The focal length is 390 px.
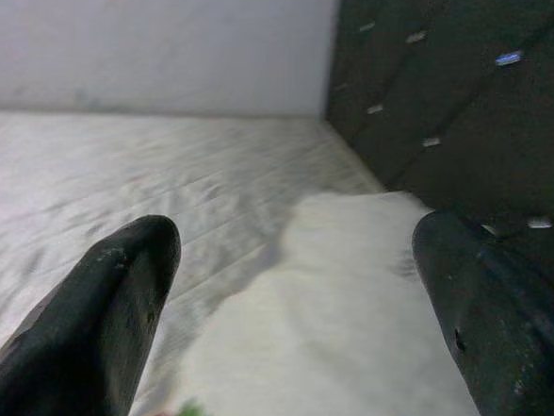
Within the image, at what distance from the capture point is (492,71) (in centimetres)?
55.8

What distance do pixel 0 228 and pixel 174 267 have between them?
0.735 metres

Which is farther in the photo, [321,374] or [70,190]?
[70,190]

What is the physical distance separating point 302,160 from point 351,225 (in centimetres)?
55.7

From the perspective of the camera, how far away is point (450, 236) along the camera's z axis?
0.281 ft

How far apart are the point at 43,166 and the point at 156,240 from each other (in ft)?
3.146

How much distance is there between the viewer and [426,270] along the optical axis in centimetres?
9.7

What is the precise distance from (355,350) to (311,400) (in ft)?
0.184

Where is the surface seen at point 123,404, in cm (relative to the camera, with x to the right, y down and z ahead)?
(-2.9, 3.7, 7.2)

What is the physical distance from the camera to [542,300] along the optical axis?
2.41 inches

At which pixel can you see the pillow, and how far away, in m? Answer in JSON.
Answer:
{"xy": [345, 318], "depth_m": 0.334}

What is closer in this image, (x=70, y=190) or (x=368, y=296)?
(x=368, y=296)

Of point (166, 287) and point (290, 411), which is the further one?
point (290, 411)

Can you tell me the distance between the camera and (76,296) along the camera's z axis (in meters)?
0.061

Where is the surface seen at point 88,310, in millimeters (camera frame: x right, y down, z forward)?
(-30, 16, 60)

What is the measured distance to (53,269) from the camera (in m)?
0.588

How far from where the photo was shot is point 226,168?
0.941 meters

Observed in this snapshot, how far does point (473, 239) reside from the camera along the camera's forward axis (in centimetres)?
7.9
